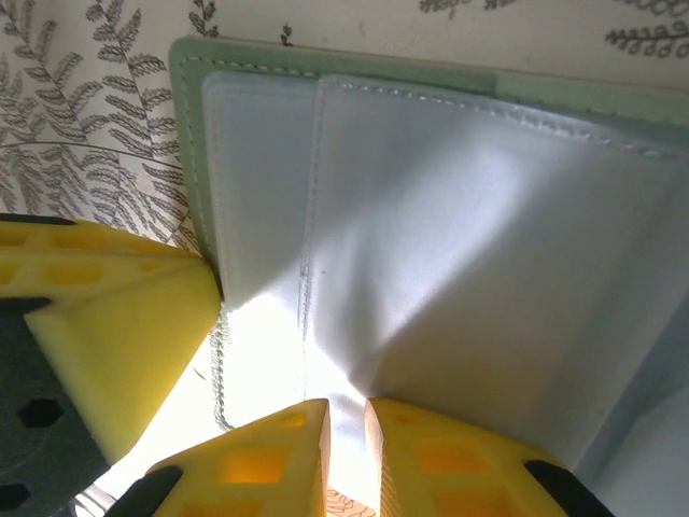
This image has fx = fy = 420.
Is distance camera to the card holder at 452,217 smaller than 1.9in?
no
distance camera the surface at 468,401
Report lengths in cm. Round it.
roughly 8cm
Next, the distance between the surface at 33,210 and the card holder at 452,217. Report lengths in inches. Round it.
roughly 6in
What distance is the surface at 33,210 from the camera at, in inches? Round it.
roughly 5in
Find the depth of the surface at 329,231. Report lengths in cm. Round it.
roughly 8cm
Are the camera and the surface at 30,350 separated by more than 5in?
no
